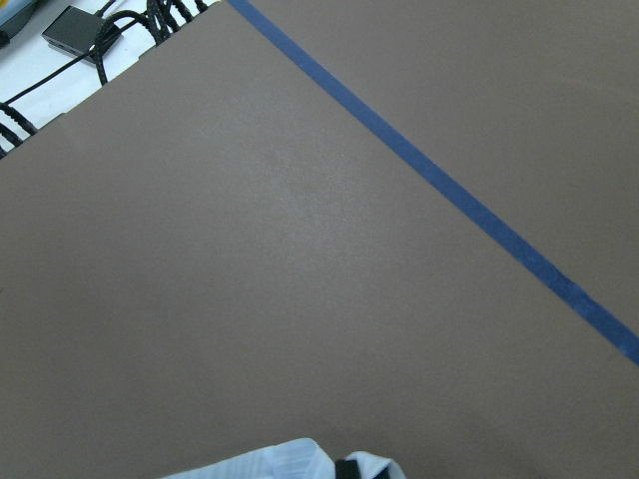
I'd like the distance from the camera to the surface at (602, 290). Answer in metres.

0.206 metres

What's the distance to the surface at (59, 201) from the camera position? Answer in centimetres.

27.0 centimetres

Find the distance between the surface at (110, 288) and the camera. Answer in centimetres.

24.4 centimetres

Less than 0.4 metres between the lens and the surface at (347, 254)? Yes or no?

yes

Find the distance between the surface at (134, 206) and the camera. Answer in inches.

10.3 inches

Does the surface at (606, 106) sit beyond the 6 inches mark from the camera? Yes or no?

yes

